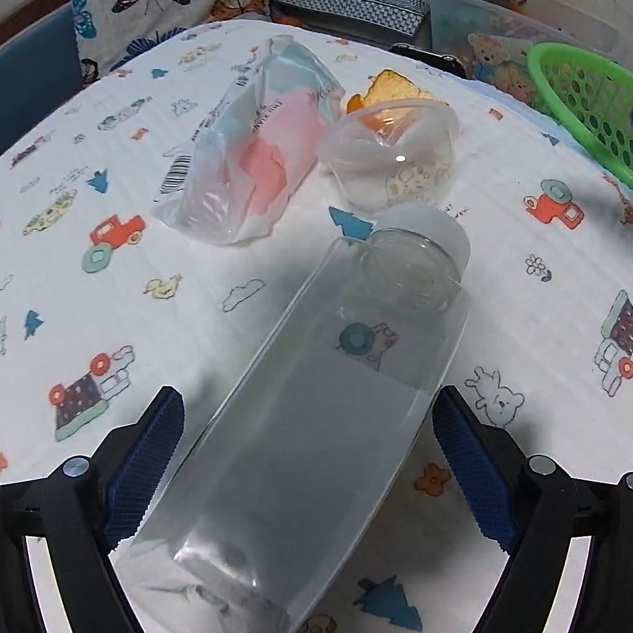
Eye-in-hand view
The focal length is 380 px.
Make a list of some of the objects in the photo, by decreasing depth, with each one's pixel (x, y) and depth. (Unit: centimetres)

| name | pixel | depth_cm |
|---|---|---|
| black smartphone | [447, 63] | 67.3 |
| plastic snack bag | [247, 159] | 16.5 |

